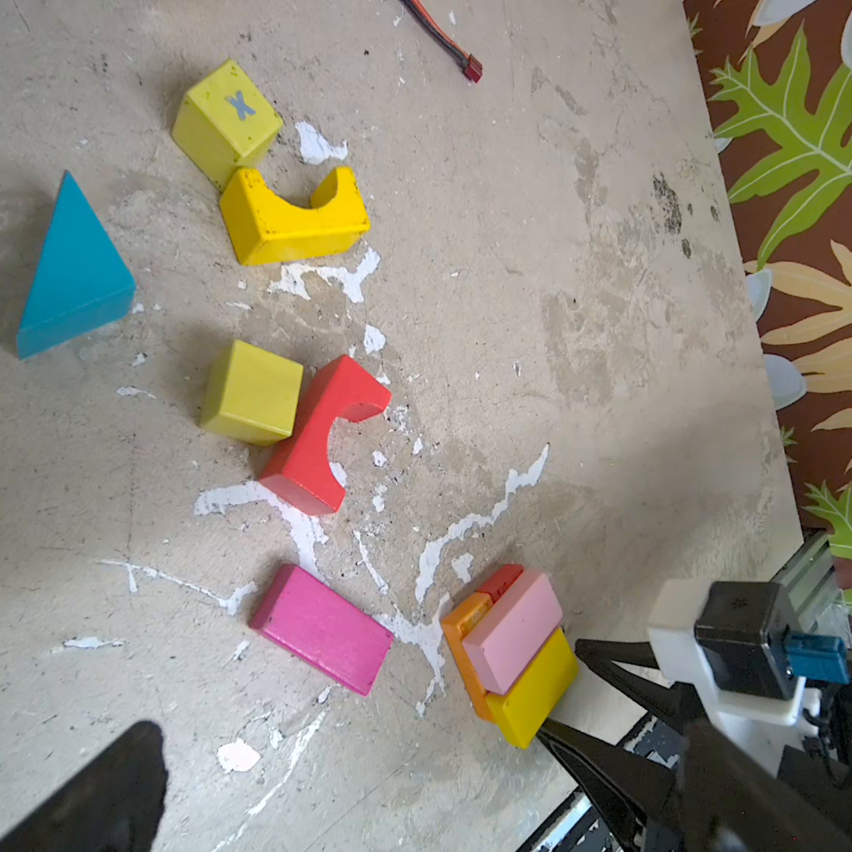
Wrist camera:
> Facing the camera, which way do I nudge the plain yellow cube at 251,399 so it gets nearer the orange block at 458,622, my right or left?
Left
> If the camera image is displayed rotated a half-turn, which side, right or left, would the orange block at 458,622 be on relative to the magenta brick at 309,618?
Left
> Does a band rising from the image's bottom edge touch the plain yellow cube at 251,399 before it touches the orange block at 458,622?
No
